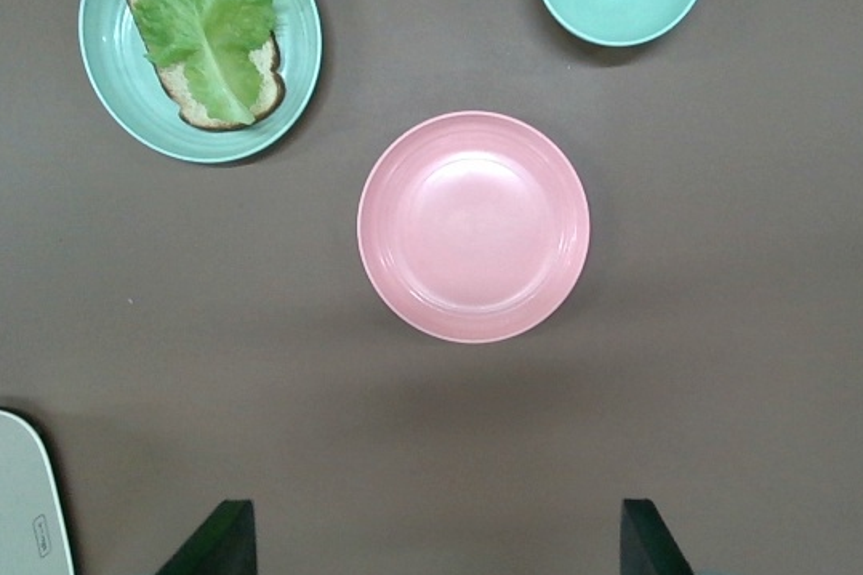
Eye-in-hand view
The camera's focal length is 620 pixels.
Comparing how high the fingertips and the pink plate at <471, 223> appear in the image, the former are lower.
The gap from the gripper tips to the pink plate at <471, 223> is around 0.399 m.
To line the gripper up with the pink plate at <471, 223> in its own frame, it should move 0.003 m right and 0.077 m up.
